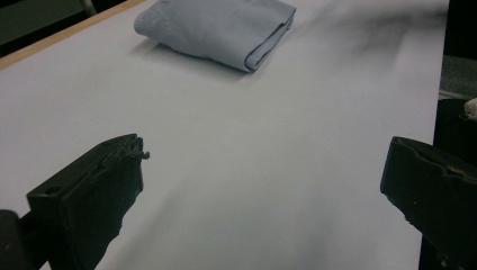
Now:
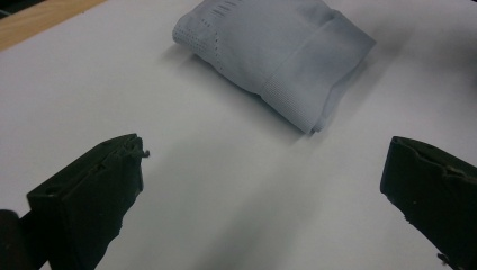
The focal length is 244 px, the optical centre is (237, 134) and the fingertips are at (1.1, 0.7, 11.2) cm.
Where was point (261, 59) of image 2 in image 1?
[198, 21]
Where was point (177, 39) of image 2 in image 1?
[137, 30]
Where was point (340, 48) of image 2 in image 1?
[265, 12]
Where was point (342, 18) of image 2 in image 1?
out of view
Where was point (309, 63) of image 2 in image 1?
[239, 22]
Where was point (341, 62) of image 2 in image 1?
[268, 21]
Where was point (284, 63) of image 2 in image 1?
[217, 22]
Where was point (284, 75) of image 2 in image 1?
[217, 29]
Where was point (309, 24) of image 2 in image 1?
[237, 1]
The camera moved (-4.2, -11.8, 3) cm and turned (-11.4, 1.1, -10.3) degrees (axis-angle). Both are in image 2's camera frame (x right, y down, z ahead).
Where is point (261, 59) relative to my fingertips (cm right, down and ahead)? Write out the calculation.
Match in image 1: (198, 21)
Lens distortion: small
Corrected for the turn = (198, 21) rotated by (11.4, -1.1, 10.3) degrees = (216, -52)
Shift in y = -52 - 59 = -111 px
Pixels from centre = -52 - 134 = -186 px
Depth = (focal length · move down - pixels from centre · move ahead) / shift = (244 · (-11.8) - (-186) · 3) / (-111) = (-2879.2 - (-558)) / (-111) = -2321.2 / (-111) = 20.9 cm
Right of the camera = (x - centre x) · depth / focal length = (261 - 237) · 20.9 / 244 = 2.1 cm
Down from the camera = (y - centre y) · depth / focal length = (59 - 134) · 20.9 / 244 = -6.4 cm
From the fingertips = (right, down, depth) - fingertips = (2.1, -6.4, 20.9) - (1.1, 0.7, 11.2) = (1.0, -7.1, 9.7) cm
Between the fingers? no
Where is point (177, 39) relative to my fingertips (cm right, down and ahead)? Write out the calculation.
Match in image 1: (137, 30)
Lens distortion: small
Corrected for the turn = (137, 30) rotated by (11.4, -1.1, 10.3) degrees = (146, -54)
Shift in y = -54 - 39 = -93 px
Pixels from centre = -54 - 134 = -188 px
Depth = (focal length · move down - pixels from centre · move ahead) / shift = (244 · (-11.8) - (-188) · 3) / (-93) = (-2879.2 - (-564)) / (-93) = -2315.2 / (-93) = 24.9 cm
Right of the camera = (x - centre x) · depth / focal length = (177 - 237) · 24.9 / 244 = -6.1 cm
Down from the camera = (y - centre y) · depth / focal length = (39 - 134) · 24.9 / 244 = -9.7 cm
From the fingertips = (right, down, depth) - fingertips = (-6.1, -9.7, 24.9) - (1.1, 0.7, 11.2) = (-7.2, -10.4, 13.7) cm
Between the fingers? no
